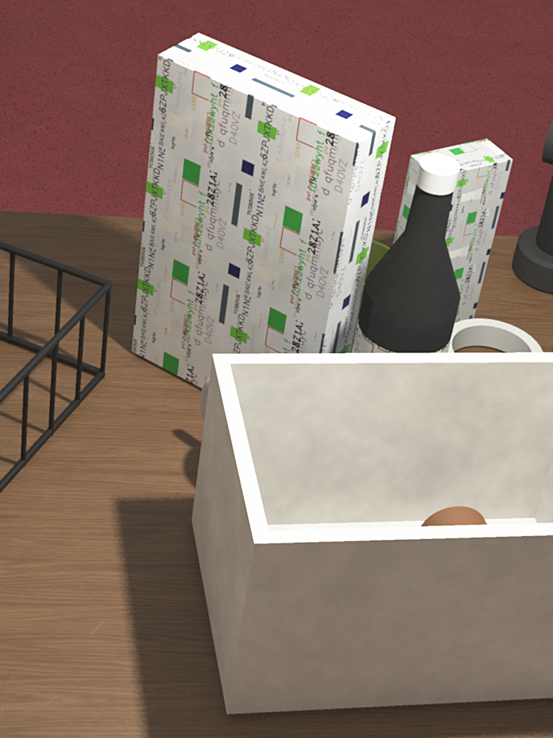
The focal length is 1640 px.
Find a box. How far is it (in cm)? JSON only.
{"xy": [253, 211], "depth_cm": 133.1}
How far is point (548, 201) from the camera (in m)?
1.629
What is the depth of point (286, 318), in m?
1.364
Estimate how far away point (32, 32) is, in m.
3.533
